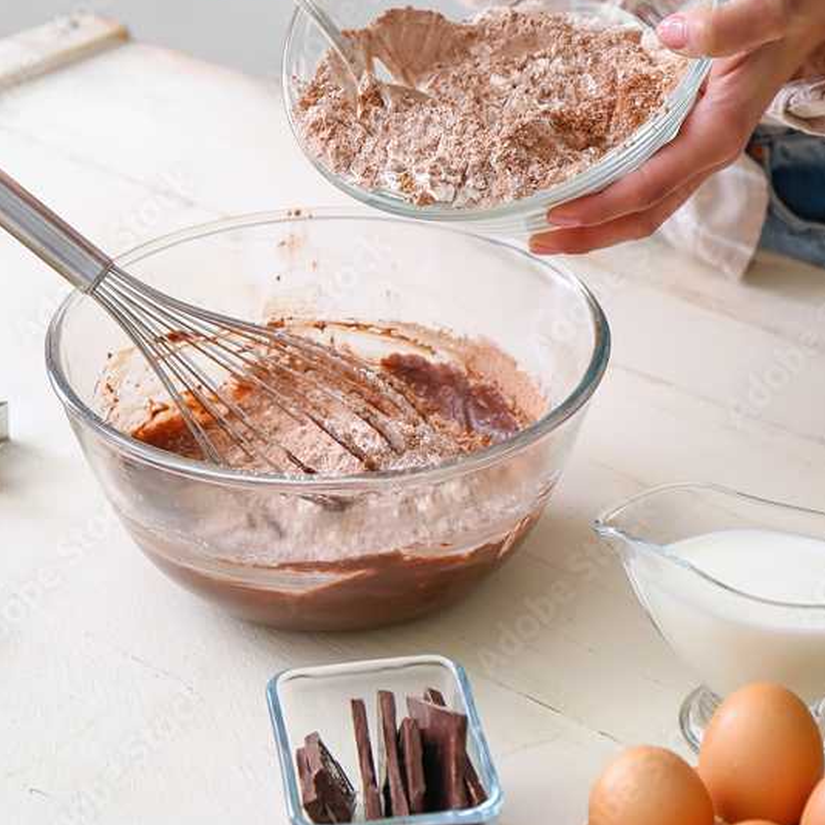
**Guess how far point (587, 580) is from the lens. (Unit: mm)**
Approximately 853 millimetres.

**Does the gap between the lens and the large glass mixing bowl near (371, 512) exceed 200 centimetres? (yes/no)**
No.

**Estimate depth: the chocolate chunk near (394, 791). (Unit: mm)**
Approximately 689 millimetres.

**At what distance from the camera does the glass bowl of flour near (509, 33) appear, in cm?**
Approximately 84.4 centimetres.

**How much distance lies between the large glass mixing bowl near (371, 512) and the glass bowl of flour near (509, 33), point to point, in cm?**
Approximately 21.3 centimetres.

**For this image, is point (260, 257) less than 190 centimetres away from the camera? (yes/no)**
Yes.

